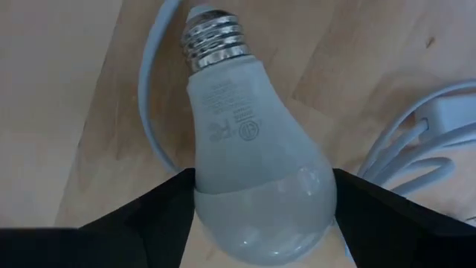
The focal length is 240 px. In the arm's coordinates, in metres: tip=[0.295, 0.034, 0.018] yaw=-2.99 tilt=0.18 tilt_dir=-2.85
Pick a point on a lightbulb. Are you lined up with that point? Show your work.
Lightbulb: at (253, 150)
Where the gripper would land: (263, 176)
Error right in the picture ~ -0.009 m
Error up in the picture ~ 0.021 m
Picture right, in the arm's axes = (cos(yaw), sin(yaw)) = (cos(-2.99), sin(-2.99)) = (-0.989, -0.151)
Picture up, in the arm's axes = (-sin(yaw), cos(yaw)) = (0.151, -0.989)
Move = error right * picture right + error up * picture up = -0.009 * (-0.989, -0.151) + 0.021 * (0.151, -0.989) = (0.012, -0.019) m
Goal = tip + move = (0.295, 0.034) + (0.012, -0.019) = (0.307, 0.015) m
Length of the move = sqrt(0.012**2 + (-0.019)**2) = 0.022 m
Lined up (within 0.02 m)? 0.022 >= 0.02, so no
